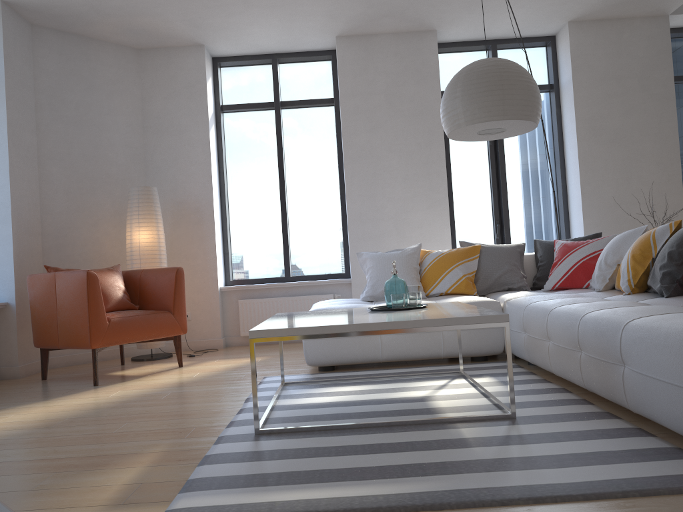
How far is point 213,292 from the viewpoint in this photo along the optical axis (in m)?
5.78

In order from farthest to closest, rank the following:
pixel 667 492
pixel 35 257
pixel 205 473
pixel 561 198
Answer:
pixel 561 198 → pixel 35 257 → pixel 205 473 → pixel 667 492

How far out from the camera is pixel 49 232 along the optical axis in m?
5.14

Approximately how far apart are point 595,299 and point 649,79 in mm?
3684

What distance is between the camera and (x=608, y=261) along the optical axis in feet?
12.3

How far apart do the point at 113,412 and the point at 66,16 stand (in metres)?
3.64

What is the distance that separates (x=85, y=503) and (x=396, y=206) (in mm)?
4372

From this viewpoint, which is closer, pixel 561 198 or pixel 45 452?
pixel 45 452

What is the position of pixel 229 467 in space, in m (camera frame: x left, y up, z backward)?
(0.39, -0.73, -2.05)

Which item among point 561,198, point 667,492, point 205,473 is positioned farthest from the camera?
point 561,198

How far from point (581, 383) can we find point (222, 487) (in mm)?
1718

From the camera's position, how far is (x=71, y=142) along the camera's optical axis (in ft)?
17.5

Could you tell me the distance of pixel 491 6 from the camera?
5386 millimetres

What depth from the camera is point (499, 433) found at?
2.26m

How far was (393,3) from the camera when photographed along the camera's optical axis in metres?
5.19

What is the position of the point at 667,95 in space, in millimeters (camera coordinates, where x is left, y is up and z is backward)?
(-3208, 1586, -5824)

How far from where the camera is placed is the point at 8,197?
4.65 meters

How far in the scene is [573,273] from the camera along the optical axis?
4.29 meters

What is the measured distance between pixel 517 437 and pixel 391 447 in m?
0.47

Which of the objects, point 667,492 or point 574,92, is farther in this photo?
point 574,92

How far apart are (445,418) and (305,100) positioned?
4503mm

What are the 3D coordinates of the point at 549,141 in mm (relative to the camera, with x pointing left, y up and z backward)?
(-2206, 1214, -6280)

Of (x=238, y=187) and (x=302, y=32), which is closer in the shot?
(x=302, y=32)
